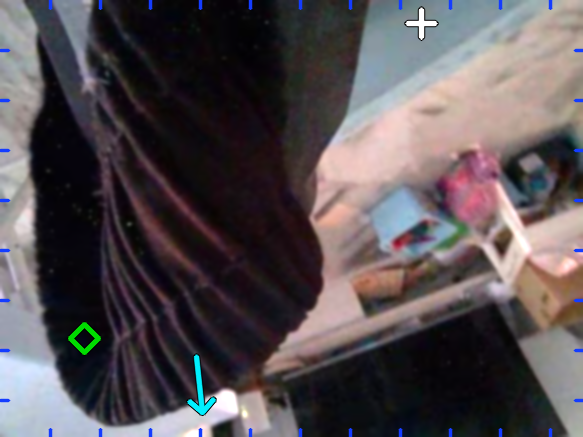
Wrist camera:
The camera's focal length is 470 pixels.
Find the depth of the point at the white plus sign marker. Depth: 35.1cm.
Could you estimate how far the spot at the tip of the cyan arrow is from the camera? It's roughly 74.0cm from the lens.
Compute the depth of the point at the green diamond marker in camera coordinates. Close to 9.1cm.
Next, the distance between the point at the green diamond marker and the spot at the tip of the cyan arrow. Approximately 71.8cm.
